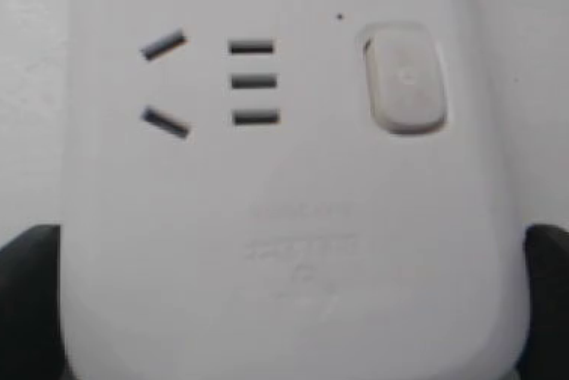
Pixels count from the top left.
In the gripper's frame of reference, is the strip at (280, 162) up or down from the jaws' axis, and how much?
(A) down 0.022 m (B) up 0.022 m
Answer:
(B)
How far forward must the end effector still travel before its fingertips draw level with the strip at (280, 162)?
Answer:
0.008 m
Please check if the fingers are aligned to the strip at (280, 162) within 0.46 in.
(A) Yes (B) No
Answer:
(B)
